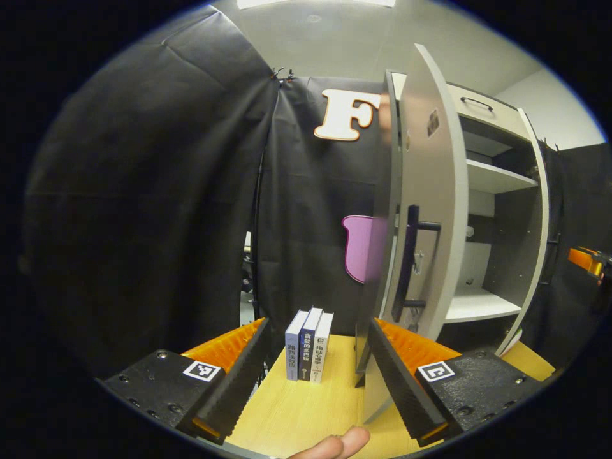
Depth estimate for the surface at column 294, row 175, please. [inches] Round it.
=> Approximately 30 in.
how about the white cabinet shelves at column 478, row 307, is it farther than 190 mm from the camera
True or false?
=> True.
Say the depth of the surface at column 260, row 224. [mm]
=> Somewhere near 758 mm.
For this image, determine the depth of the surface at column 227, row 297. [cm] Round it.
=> Close to 67 cm.
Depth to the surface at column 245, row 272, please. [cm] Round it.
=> 78 cm, roughly.
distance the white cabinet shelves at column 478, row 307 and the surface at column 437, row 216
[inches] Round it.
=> Around 20 in, point to point.
